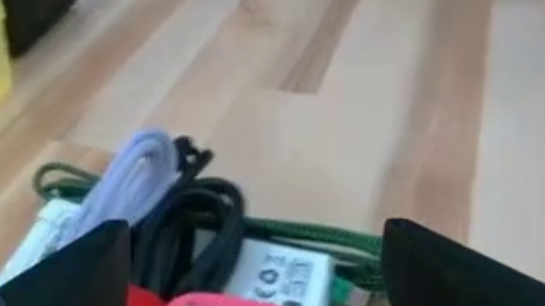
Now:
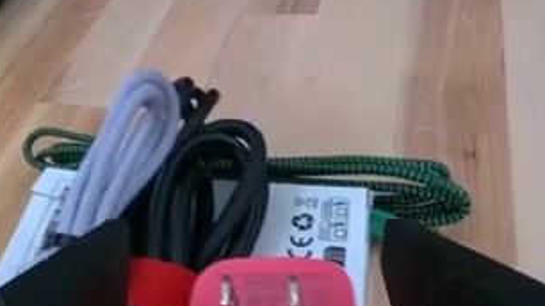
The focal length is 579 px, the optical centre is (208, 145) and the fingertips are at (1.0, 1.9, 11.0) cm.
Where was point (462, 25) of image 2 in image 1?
[443, 127]
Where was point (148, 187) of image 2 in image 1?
[139, 226]
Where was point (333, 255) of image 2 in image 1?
out of view
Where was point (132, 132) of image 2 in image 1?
[132, 178]
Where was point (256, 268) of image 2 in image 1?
[216, 302]
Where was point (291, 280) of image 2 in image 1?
out of view
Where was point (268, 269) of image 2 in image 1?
[227, 305]
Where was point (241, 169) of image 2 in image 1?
[221, 222]
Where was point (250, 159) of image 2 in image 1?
[230, 214]
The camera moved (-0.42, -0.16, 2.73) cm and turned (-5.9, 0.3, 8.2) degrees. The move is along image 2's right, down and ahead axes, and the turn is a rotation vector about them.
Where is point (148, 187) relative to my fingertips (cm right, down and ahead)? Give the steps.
In image 1: (139, 226)
Lens distortion: small, but the parallax is too slight for a reliable depth
Depth ≈ 16.1 cm
Right of the camera = (x − centre x) × depth ÷ focal length = (148 − 208) × 16.1 ÷ 579 = -1.7 cm
Down from the camera = (y − centre y) × depth ÷ focal length = (187 − 145) × 16.1 ÷ 579 = 1.2 cm
Offset = (right, down, depth) − fingertips = (-1.7, 1.2, 16.1) − (1.0, 1.9, 11.0) = (-2.7, -0.7, 5.1) cm
Between the fingers? no
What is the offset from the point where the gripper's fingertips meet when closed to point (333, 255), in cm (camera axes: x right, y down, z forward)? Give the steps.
In image 1: out of view, so can't triangulate
Depth ≈ 16.8 cm
Right of the camera = (x − centre x) × depth ÷ focal length = (333 − 208) × 16.8 ÷ 579 = 3.6 cm
Down from the camera = (y − centre y) × depth ÷ focal length = (255 − 145) × 16.8 ÷ 579 = 3.2 cm
Offset = (right, down, depth) − fingertips = (3.6, 3.2, 16.8) − (1.0, 1.9, 11.0) = (2.6, 1.3, 5.8) cm
Between the fingers? no
